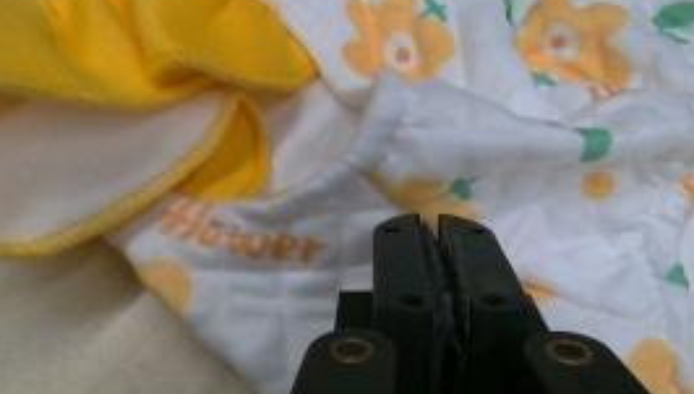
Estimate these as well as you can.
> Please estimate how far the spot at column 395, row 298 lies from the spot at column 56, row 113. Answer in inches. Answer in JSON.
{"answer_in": 2.8}
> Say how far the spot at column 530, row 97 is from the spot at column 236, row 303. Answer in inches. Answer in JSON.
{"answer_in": 3.1}
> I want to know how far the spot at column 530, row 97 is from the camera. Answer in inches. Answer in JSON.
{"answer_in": 5.0}
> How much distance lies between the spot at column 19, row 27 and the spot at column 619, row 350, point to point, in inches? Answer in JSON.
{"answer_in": 4.7}
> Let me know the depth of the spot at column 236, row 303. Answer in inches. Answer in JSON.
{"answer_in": 4.1}
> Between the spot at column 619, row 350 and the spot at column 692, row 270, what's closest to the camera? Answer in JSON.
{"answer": "spot at column 619, row 350"}
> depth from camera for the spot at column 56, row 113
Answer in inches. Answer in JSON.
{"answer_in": 4.2}
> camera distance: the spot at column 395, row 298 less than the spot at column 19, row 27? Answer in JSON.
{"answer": true}
